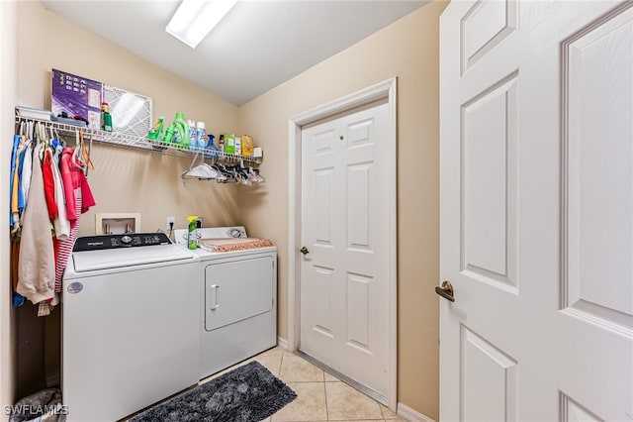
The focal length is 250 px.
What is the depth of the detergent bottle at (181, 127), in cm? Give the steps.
Edges: (181, 112), (181, 146)
Physical size ≈ 28.3 cm
Apparent size = 146 − 112 = 34 px
Distance from the camera = focal length × physical size / apparent size = 250 × 28.3 / 34 = 208.1 cm
